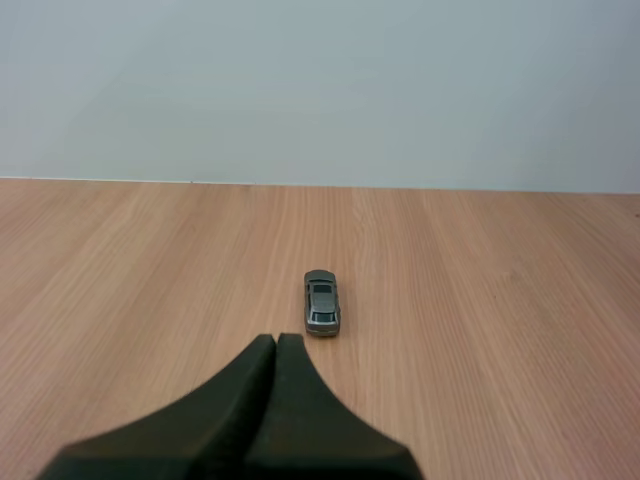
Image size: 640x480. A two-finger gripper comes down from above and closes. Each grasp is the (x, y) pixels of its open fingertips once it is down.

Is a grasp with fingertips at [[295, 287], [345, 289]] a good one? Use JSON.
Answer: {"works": true}

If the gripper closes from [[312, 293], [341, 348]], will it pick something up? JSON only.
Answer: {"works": false, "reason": "finger_hits_object"}

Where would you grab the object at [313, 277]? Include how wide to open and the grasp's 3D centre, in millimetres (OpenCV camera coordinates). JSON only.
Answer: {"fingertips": [[291, 305], [350, 304]], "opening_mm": 47, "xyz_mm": [-1, 48, 308]}

